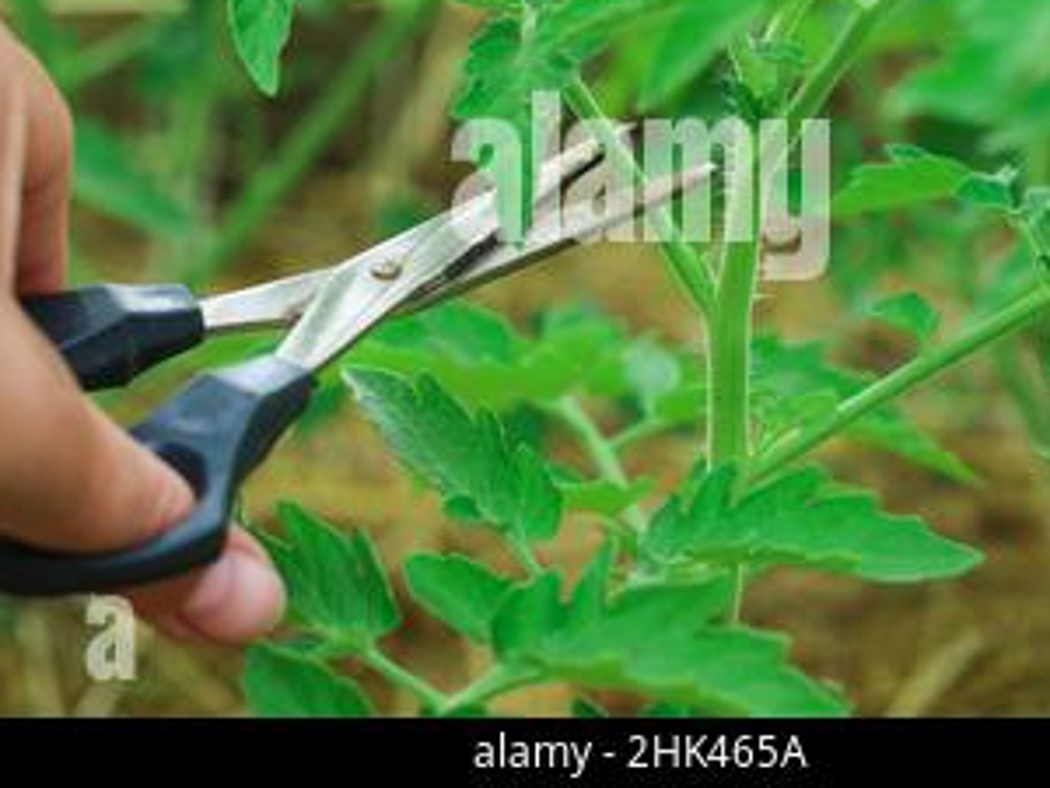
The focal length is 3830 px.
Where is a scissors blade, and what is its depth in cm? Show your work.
Pixel: (383, 253)
Edge pixels: (204, 327), (600, 148)
Size in pixels = sqrt((600 - 204)^2 + (327 - 148)^2) = 435 px
Physical size: about 8.8 cm
Depth = focal length * physical size / size in pixels = 3830 * 8.8 / 435 = 77.5 cm
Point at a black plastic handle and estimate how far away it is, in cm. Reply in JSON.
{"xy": [187, 446], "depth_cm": 71.2}
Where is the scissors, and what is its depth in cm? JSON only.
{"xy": [271, 379], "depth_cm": 72.6}
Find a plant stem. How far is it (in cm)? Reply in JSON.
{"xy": [960, 351], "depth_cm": 78.3}
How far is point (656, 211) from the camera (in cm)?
77.4
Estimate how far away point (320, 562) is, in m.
0.77
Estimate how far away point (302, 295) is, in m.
0.78
